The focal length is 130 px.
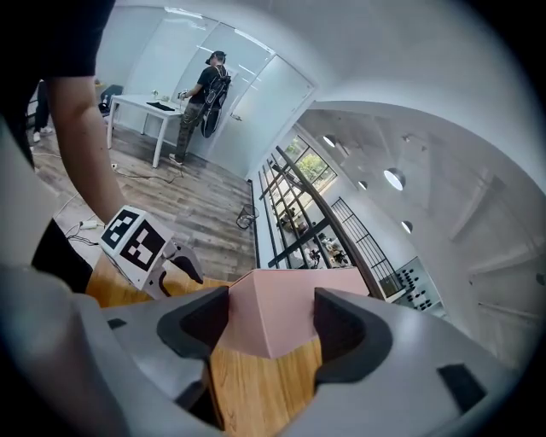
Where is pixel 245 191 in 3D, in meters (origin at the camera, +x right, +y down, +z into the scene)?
(-0.534, -0.632, 2.414)

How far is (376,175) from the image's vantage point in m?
4.633

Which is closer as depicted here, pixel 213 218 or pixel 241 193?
pixel 213 218

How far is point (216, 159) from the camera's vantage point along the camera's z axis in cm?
231.3

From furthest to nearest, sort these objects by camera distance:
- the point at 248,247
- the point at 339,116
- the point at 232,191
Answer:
the point at 339,116 → the point at 232,191 → the point at 248,247

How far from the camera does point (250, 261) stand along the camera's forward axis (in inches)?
57.44

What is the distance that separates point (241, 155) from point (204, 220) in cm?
164.9

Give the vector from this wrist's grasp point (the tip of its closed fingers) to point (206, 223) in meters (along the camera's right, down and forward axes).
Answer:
(-0.762, -0.067, 1.299)

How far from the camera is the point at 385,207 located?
470.4 centimetres

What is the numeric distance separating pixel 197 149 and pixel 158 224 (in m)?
2.724

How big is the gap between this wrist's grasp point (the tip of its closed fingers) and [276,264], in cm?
130.5

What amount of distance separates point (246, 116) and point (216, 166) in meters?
1.104

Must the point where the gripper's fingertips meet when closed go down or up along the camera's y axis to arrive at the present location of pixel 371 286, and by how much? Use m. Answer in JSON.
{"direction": "down", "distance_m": 0.302}

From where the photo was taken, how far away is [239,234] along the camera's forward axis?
162.2 cm

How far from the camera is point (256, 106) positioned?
1747mm

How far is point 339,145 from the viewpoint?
12.957 ft

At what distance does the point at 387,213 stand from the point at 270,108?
20.026ft

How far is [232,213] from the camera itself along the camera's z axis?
1788 millimetres

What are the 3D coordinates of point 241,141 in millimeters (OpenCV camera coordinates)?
(-587, -1572, 2156)

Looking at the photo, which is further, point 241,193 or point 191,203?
point 241,193

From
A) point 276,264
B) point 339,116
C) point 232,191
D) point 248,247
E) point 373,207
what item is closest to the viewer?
point 276,264

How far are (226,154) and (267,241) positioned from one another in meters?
1.923

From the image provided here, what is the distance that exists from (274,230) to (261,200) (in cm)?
73.6

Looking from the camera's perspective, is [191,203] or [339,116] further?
[339,116]

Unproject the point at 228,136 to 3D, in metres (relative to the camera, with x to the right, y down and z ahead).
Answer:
(-0.826, -1.631, 2.041)

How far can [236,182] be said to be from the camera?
2.443 meters

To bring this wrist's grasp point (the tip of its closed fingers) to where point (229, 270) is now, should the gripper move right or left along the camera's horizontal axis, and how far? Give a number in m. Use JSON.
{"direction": "left", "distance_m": 0.435}
